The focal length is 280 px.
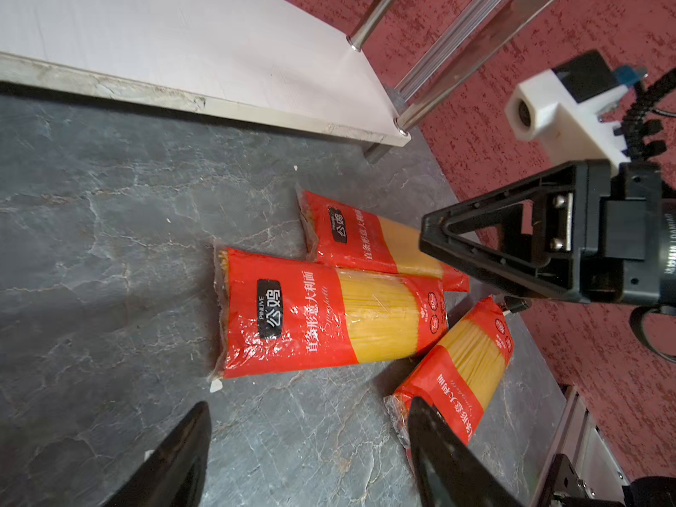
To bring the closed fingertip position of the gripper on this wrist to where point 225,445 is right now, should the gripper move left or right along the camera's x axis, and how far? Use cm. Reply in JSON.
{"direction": "left", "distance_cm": 6.2}

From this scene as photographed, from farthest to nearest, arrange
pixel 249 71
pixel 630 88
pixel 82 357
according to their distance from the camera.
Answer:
pixel 249 71 → pixel 630 88 → pixel 82 357

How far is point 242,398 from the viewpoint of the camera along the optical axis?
0.195 m

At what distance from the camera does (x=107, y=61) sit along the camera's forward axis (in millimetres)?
160

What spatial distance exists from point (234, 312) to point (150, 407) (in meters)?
0.069

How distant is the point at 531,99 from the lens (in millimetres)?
196

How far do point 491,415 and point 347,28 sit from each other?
0.655 meters

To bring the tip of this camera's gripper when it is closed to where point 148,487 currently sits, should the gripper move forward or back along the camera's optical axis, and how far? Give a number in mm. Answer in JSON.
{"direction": "back", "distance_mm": 35}

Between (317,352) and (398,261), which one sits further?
(398,261)

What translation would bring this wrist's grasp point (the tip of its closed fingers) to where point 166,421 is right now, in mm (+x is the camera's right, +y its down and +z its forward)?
(-92, 43, 67)

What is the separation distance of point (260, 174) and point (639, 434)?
75.8 centimetres

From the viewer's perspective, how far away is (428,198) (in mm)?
558

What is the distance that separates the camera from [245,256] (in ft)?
0.702

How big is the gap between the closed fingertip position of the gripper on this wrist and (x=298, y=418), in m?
0.141

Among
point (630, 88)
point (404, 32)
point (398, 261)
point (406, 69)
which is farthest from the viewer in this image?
point (406, 69)

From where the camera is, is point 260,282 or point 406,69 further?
point 406,69

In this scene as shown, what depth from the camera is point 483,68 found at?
2.194ft

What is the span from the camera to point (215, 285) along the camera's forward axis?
0.698ft

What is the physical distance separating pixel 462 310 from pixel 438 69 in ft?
1.898

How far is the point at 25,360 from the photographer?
0.431 ft

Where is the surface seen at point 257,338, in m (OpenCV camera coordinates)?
(-0.056, 0.055, 0.194)

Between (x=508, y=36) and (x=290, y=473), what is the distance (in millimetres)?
460

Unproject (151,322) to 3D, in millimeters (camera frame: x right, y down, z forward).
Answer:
(-123, 43, 176)

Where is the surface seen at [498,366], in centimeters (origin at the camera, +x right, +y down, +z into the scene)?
(20.1, 13.5, 38.6)

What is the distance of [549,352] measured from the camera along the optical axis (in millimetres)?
634

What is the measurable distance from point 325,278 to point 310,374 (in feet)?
0.250

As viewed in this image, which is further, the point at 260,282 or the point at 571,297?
the point at 260,282
